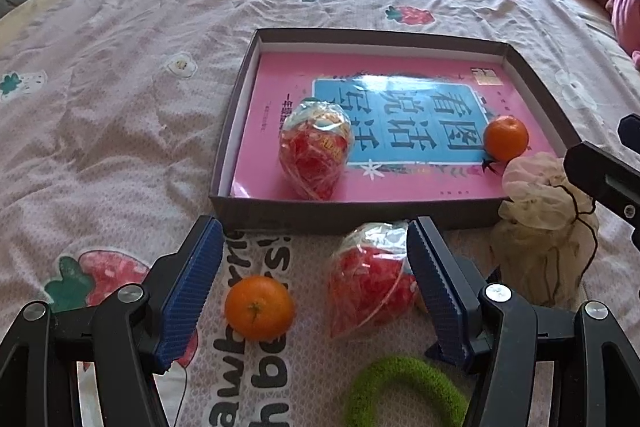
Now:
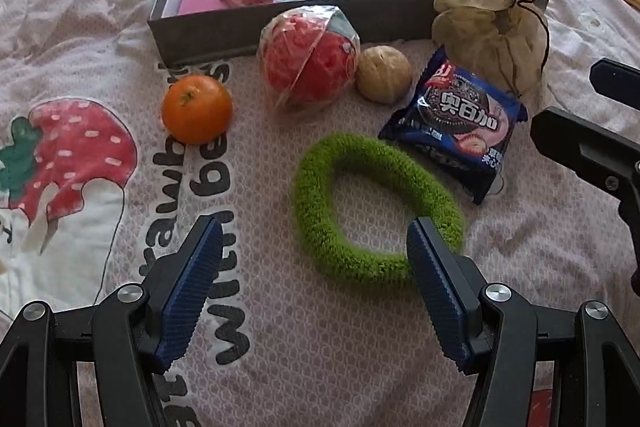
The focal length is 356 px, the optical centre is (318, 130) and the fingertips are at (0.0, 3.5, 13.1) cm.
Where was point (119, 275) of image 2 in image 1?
out of view
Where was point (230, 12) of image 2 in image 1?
[297, 204]
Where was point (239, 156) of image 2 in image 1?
[297, 356]
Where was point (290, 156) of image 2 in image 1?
[343, 363]
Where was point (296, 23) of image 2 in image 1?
[371, 266]
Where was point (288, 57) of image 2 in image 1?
[358, 300]
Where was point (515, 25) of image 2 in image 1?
[568, 235]
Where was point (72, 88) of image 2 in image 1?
[124, 240]
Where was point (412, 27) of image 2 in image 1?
[473, 219]
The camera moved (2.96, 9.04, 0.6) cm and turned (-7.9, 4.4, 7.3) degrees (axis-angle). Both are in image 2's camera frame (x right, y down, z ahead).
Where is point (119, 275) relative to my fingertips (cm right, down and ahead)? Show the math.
Same point in image 1: out of view, so can't triangulate
Depth by eye ≈ 13.4 cm
Right of the camera ≈ -9.0 cm
Down from the camera ≈ 6.6 cm
Offset = (right, down, depth) - fingertips = (-9.0, 6.6, 13.4) - (0.0, 3.5, 13.1) = (-9.0, 3.1, 0.3) cm
Would the fingertips close on that exact spot? no
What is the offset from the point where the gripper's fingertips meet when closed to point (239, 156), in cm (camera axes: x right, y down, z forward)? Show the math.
Same point in image 1: (297, 356)
Lens distortion: too large to triangulate
Depth by eye ≈ 18.0 cm
Right of the camera = (x - centre x) × depth / focal length = (239 - 318) × 18.0 / 356 = -4.0 cm
Down from the camera = (y - centre y) × depth / focal length = (156 - 130) × 18.0 / 356 = 1.3 cm
Offset = (right, down, depth) - fingertips = (-4.0, 1.3, 18.0) - (0.0, 3.5, 13.1) = (-4.0, -2.2, 4.9) cm
Would the fingertips close on that exact spot? no
